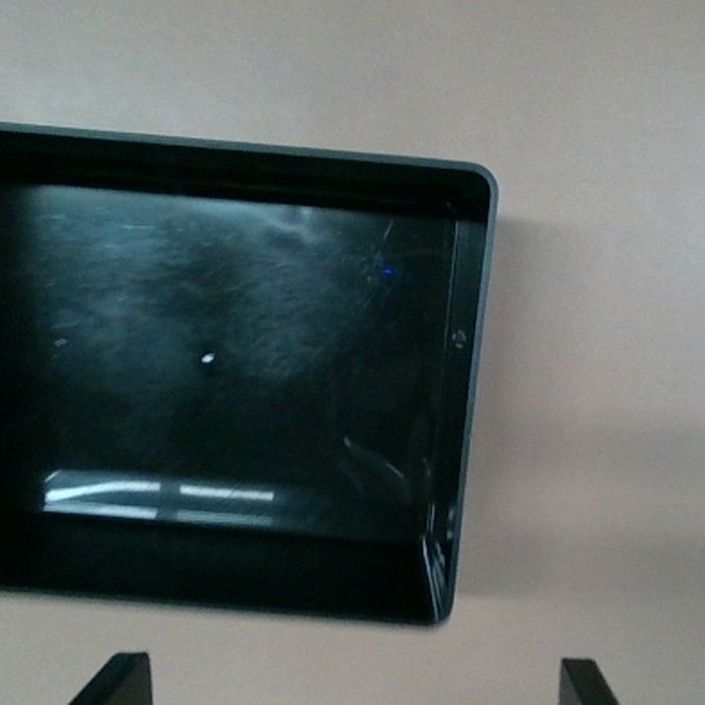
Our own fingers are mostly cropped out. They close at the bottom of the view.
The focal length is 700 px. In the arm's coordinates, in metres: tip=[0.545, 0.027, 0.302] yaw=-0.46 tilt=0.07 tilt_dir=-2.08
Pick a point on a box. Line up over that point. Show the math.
Box: at (165, 370)
Where the gripper would land: (388, 425)
Gap right in the image ~ -0.145 m
Gap up in the image ~ 0.040 m
Image right, in the arm's axes = (cos(yaw), sin(yaw)) = (cos(-0.46), sin(-0.46)) = (0.896, -0.444)
Image up, in the arm's axes = (-sin(yaw), cos(yaw)) = (0.444, 0.896)
Move = gap right * image right + gap up * image up = -0.145 * (0.896, -0.444) + 0.040 * (0.444, 0.896) = (-0.112, 0.100) m
Goal = tip + move = (0.545, 0.027) + (-0.112, 0.100) = (0.433, 0.127) m
Length of the move = sqrt((-0.112)**2 + 0.100**2) = 0.150 m
Already lined up (within 0.02 m)? 0.150 >= 0.02, so no
